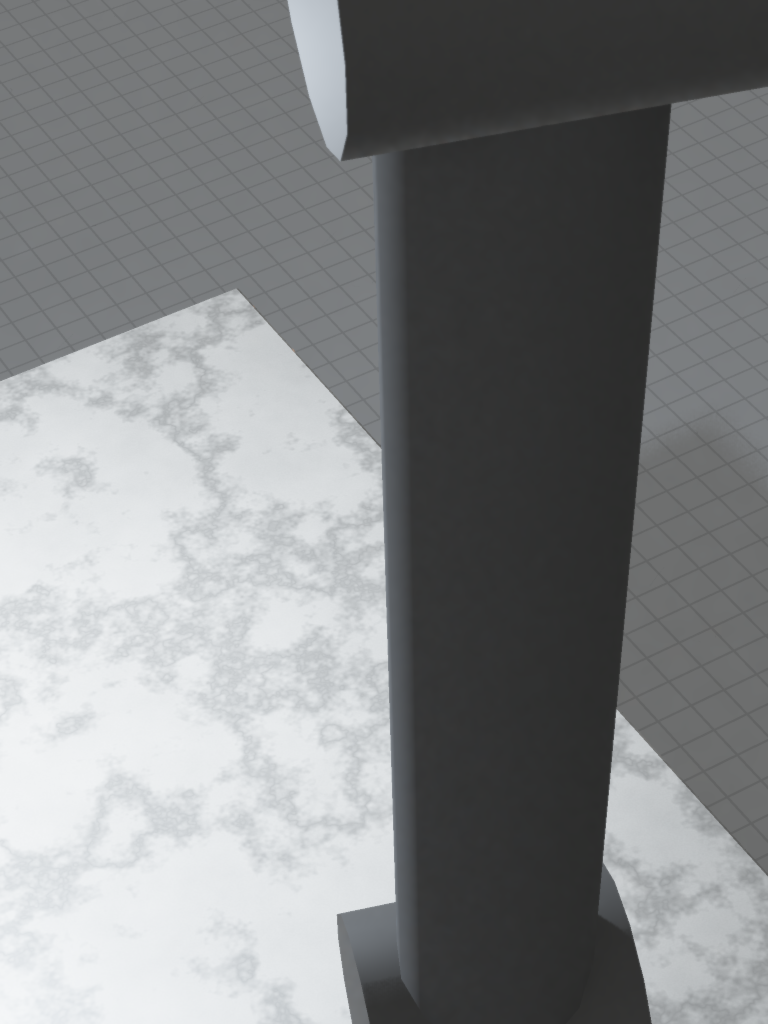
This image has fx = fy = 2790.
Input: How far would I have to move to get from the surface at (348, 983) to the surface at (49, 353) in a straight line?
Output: 1.87 m
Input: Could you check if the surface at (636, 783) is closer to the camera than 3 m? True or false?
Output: true
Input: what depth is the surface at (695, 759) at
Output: 2.35 m
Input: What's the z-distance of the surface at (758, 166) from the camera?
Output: 2.96 m
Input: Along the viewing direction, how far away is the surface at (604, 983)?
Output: 0.94 m
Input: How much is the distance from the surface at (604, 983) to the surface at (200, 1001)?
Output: 0.28 m
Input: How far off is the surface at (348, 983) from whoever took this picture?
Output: 0.99 m
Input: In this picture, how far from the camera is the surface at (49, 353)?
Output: 2.80 m
